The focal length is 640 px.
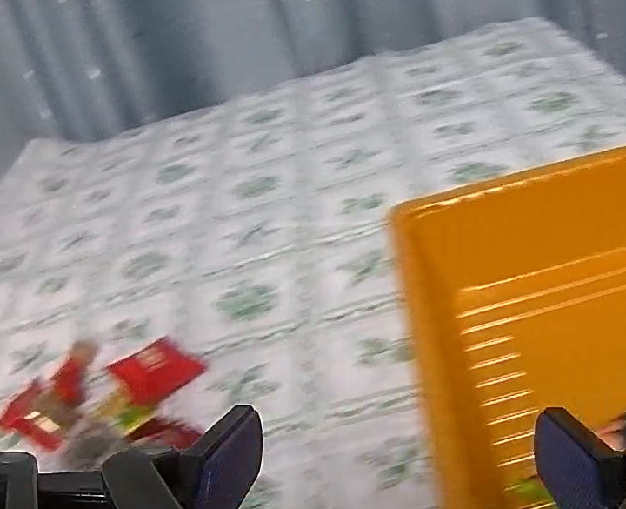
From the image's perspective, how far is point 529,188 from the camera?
1.349 feet

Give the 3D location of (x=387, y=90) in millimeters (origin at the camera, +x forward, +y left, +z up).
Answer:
(740, -84, 192)

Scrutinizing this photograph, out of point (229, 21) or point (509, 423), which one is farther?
point (229, 21)

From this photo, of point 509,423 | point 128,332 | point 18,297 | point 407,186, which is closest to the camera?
point 509,423

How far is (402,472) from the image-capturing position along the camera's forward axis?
0.341 metres

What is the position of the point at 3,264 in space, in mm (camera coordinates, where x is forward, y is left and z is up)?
(692, 359, -10)

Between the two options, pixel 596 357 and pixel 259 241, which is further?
pixel 259 241

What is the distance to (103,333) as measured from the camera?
0.528 m

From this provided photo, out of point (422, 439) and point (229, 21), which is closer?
point (422, 439)

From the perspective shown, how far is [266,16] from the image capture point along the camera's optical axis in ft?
2.742

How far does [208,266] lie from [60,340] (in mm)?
149

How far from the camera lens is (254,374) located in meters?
0.441

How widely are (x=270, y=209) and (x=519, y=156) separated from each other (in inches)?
9.05

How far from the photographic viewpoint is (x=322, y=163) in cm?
64.3

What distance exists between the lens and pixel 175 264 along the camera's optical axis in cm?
57.7

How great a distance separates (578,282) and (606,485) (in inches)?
13.63

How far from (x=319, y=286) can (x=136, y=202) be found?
308 millimetres

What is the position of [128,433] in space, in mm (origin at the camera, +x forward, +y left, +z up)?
(415, 126, -119)

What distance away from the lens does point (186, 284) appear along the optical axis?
548 millimetres

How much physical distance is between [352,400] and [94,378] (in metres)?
0.222

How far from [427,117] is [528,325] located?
323 mm

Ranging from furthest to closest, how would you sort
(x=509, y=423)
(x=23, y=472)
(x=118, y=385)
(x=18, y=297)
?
(x=18, y=297) > (x=118, y=385) > (x=509, y=423) > (x=23, y=472)

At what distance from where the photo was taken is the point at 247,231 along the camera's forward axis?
23.12 inches
